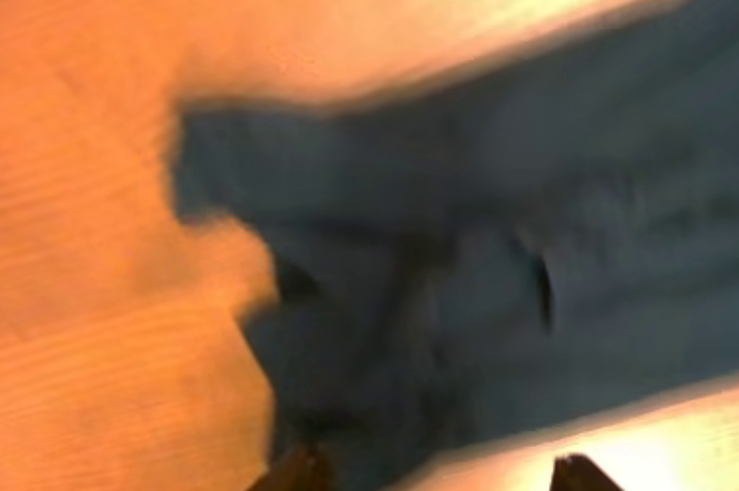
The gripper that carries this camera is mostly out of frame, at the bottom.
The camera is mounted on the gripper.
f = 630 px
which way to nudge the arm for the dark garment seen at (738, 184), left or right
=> right
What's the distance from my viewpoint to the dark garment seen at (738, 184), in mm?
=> 300 millimeters
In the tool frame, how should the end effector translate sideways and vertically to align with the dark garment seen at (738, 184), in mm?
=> 141 millimeters right, 30 millimeters down
